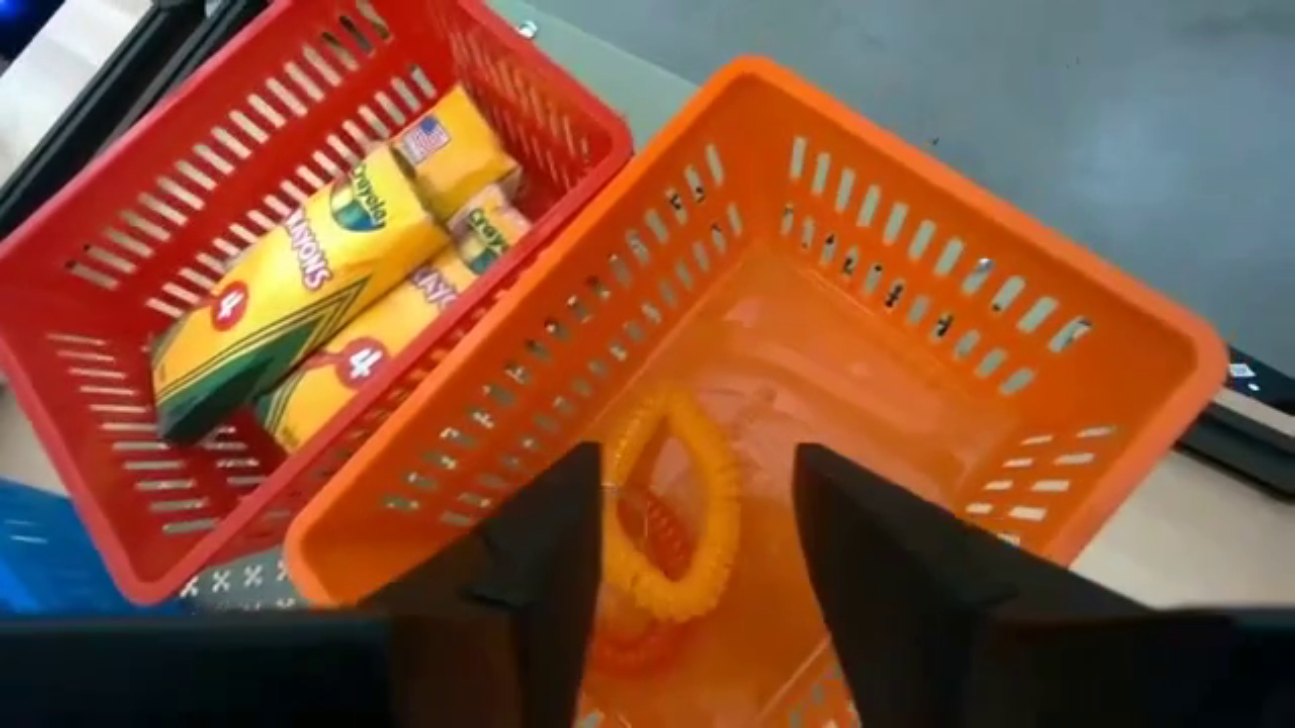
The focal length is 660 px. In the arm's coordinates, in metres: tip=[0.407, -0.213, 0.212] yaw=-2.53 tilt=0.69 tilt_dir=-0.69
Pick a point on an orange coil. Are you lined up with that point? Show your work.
Orange coil: pixel (668, 504)
Going straight down, the gripper lands at: (739, 502)
Gap right in the image: about -0.020 m
Gap up in the image: about 0.001 m
Image right, in the arm's axes = (cos(yaw), sin(yaw)) = (cos(-2.53), sin(-2.53)) = (-0.819, -0.574)
Image up, in the arm's axes = (-sin(yaw), cos(yaw)) = (0.574, -0.819)
Move = gap right * image right + gap up * image up = -0.020 * (-0.819, -0.574) + 0.001 * (0.574, -0.819) = (0.017, 0.011) m
Target = tip + move = (0.407, -0.213) + (0.017, 0.011) = (0.424, -0.202) m
Distance to move = sqrt(0.017^2 + 0.011^2) = 0.02025 m
Lined up (within 0.02 m)? 0.02025 >= 0.02, so no
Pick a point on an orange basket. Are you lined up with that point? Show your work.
Orange basket: pixel (812, 405)
Going straight down, the gripper lands at: (739, 502)
Gap right in the image: about 0.020 m
Gap up in the image: about 0.026 m
Image right, in the arm's axes = (cos(yaw), sin(yaw)) = (cos(-2.53), sin(-2.53)) = (-0.819, -0.574)
Image up, in the arm's axes = (-sin(yaw), cos(yaw)) = (0.574, -0.819)
Move = gap right * image right + gap up * image up = 0.020 * (-0.819, -0.574) + 0.026 * (0.574, -0.819) = (-0.001, -0.033) m
Target = tip + move = (0.407, -0.213) + (-0.001, -0.033) = (0.406, -0.246) m
Distance to move = sqrt((-0.001)^2 + (-0.033)^2) = 0.033 m
Lined up (within 0.02 m)? 0.033 >= 0.02, so no
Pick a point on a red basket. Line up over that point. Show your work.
Red basket: pixel (219, 154)
Going straight down, the gripper lands at: (739, 502)
Gap right in the image: about -0.147 m
Gap up in the image: about 0.101 m
Image right, in the arm's axes = (cos(yaw), sin(yaw)) = (cos(-2.53), sin(-2.53)) = (-0.819, -0.574)
Image up, in the arm's axes = (-sin(yaw), cos(yaw)) = (0.574, -0.819)
Move = gap right * image right + gap up * image up = -0.147 * (-0.819, -0.574) + 0.101 * (0.574, -0.819) = (0.178, 0.002) m
Target = tip + move = (0.407, -0.213) + (0.178, 0.002) = (0.585, -0.211) m
Distance to move = sqrt(0.178^2 + 0.002^2) = 0.178 m
Lined up to begin with (within 0.02 m)? 0.178 >= 0.02, so no
